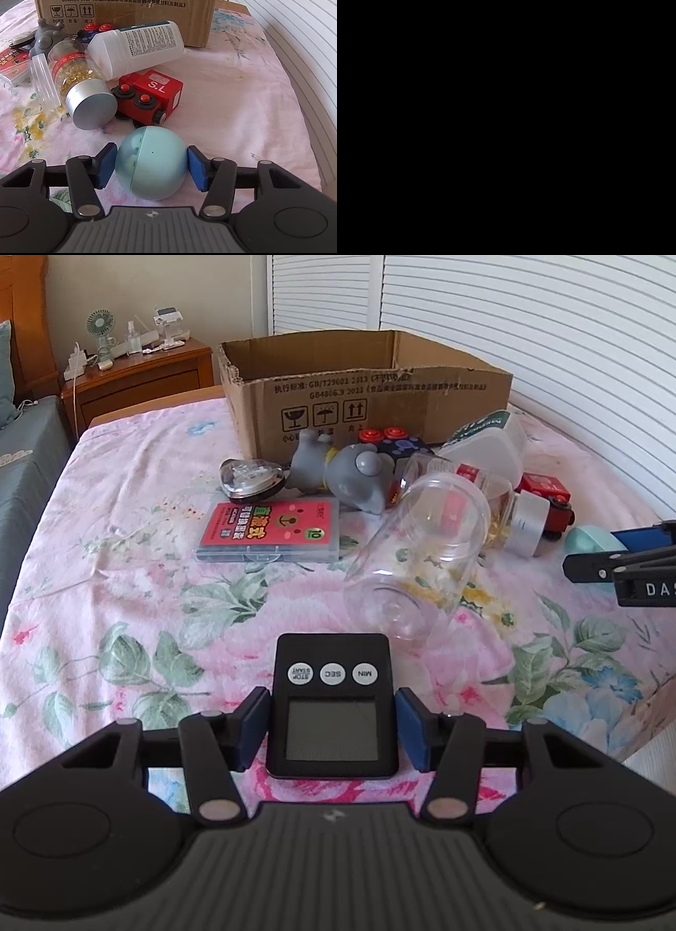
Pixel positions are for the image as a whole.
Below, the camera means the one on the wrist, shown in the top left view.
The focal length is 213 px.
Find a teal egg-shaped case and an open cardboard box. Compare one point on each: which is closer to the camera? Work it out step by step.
Teal egg-shaped case: at (150, 164), depth ≈ 11.7 cm
Open cardboard box: at (125, 3), depth ≈ 24.7 cm
Comparison: 11.7 < 24.7
Closer: teal egg-shaped case
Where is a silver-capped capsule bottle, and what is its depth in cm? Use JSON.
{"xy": [79, 80], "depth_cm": 16.5}
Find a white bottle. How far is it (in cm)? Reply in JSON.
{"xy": [136, 47], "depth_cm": 18.4}
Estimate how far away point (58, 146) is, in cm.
16.6
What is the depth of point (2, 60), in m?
0.234
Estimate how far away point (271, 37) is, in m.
0.494
